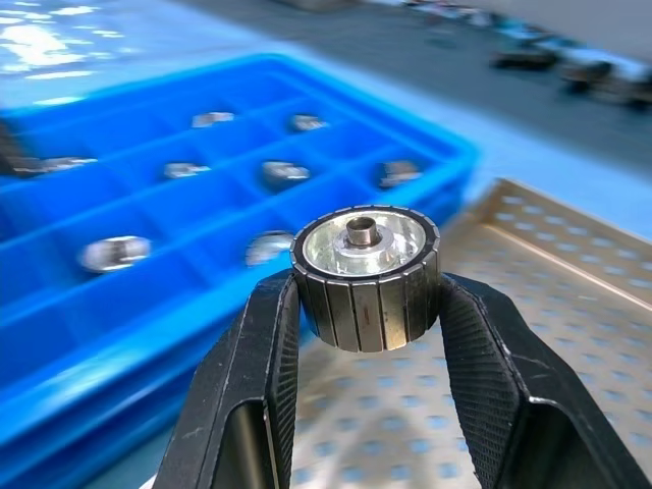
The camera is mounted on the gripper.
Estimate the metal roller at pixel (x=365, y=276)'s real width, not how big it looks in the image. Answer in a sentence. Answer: The metal roller at pixel (x=365, y=276) is roughly 1.3 in across.
